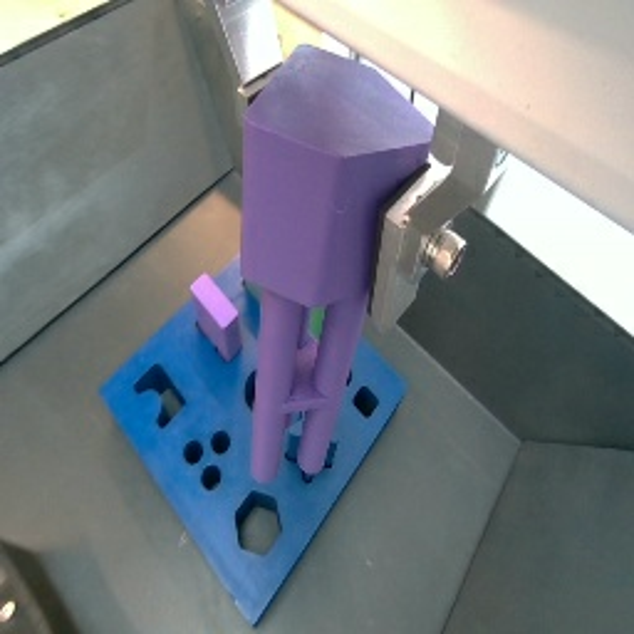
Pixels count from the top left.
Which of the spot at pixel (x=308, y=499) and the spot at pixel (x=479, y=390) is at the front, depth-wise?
the spot at pixel (x=308, y=499)
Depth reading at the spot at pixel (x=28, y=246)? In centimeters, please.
45.1 cm
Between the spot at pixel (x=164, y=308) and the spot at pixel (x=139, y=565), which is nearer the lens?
the spot at pixel (x=139, y=565)
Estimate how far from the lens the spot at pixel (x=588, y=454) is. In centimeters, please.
39.3 cm
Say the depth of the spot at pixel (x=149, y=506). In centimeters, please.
39.5 cm
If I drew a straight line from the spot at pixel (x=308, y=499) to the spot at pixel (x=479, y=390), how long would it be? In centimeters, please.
23.9 cm
